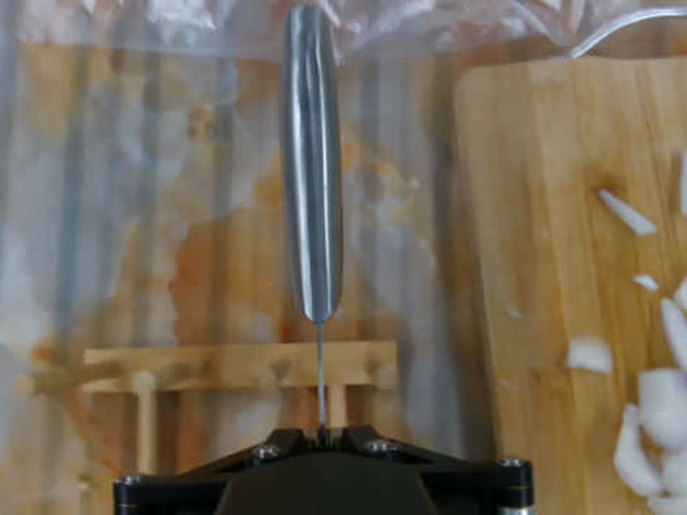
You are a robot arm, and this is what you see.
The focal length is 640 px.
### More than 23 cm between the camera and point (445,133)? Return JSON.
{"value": true}

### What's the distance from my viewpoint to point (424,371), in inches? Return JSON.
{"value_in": 13.4}

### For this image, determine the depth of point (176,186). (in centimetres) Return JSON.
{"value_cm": 35.1}

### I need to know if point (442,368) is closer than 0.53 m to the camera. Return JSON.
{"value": true}

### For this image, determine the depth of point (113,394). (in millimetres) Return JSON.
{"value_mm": 336}

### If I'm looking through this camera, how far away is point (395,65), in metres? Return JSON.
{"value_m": 0.361}

